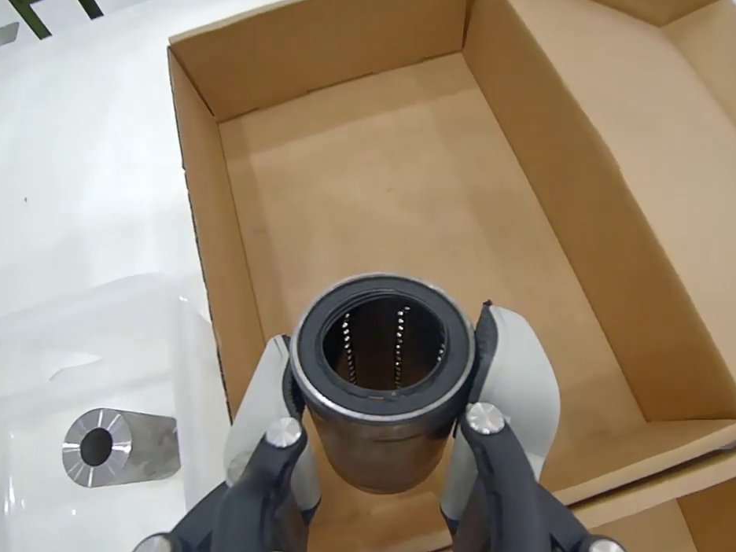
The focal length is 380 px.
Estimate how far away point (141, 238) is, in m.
0.267
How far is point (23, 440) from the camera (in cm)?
22.9
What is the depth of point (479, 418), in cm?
8.8
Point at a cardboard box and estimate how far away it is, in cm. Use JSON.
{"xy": [429, 122], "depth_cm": 27.3}
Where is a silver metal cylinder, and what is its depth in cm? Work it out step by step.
Position in the image: (108, 447)
Opposite edges: (116, 409), (123, 484)
Size in pixels = sqrt((123 - 116)**2 + (484 - 409)**2) = 75 px
Actual size ~ 3.7 cm
Distance from the camera = focal length * actual size / size in pixels = 380 * 3.7 / 75 = 18.7 cm
